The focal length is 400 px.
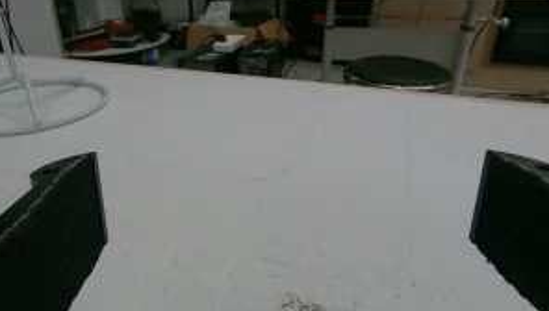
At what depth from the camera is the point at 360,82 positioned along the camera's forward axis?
3.938 feet

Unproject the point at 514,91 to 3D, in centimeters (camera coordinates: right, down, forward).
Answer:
(130.8, -35.1, 229.6)

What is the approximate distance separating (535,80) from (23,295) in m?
2.664

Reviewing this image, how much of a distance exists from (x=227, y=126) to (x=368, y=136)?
4.29 inches

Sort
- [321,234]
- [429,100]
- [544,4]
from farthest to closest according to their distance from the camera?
[544,4], [429,100], [321,234]

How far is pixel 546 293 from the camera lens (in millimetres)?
80

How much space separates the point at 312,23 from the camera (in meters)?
2.752

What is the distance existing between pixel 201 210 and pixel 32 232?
0.159 m

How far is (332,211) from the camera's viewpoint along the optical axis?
8.79 inches

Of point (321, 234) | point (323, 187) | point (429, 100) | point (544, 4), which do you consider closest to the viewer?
point (321, 234)

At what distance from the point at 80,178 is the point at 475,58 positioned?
8.328 ft

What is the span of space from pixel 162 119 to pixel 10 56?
146mm

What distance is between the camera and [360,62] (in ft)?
4.324

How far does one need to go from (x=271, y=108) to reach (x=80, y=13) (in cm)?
248.2

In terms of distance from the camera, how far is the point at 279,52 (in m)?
1.966

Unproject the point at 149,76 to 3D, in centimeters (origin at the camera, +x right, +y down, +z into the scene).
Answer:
(-13.9, -8.8, 43.9)

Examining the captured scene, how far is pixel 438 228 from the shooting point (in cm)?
21.3

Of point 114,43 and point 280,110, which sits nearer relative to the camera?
point 280,110

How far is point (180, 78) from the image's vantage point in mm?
430

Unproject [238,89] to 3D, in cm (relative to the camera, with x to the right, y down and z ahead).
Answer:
(-3.6, -6.5, 39.9)

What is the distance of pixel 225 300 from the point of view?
0.545 feet

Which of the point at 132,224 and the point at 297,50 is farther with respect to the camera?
the point at 297,50

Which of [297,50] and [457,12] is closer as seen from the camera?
[457,12]
